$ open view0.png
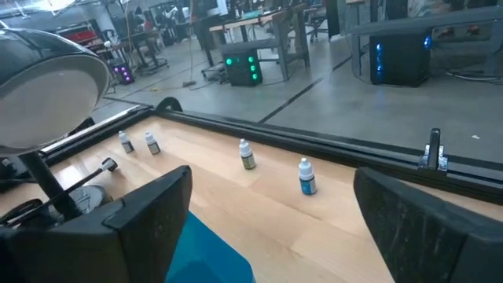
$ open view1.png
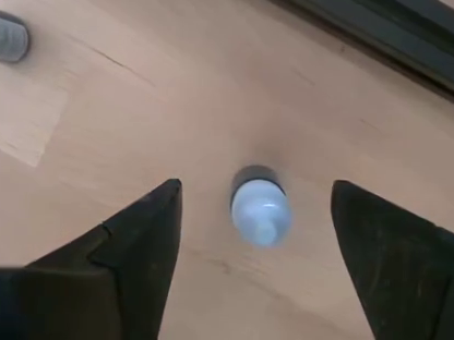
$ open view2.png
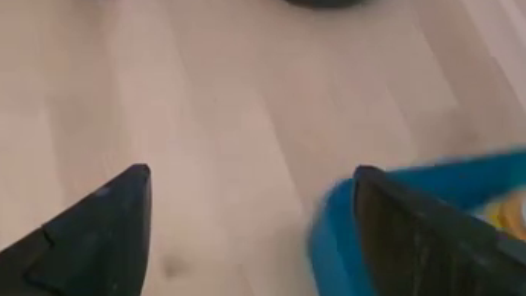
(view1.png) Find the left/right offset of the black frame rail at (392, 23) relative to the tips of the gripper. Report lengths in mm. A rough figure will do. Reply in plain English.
44 mm to the right, roughly.
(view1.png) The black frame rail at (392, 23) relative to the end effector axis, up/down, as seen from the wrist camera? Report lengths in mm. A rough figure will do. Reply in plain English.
Looks like 52 mm up.
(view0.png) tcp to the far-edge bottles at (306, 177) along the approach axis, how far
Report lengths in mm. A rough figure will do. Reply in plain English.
176 mm along the approach axis.
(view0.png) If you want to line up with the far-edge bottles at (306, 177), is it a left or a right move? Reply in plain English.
Right, no doubt.
